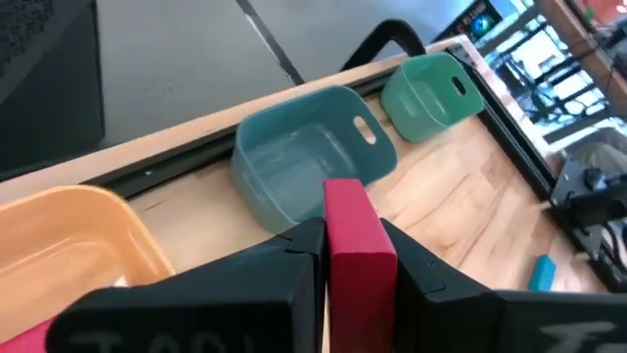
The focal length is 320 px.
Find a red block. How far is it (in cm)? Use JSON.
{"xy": [358, 257], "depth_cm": 7.1}
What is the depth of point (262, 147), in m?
0.308
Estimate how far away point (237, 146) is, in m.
0.235
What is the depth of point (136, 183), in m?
0.234
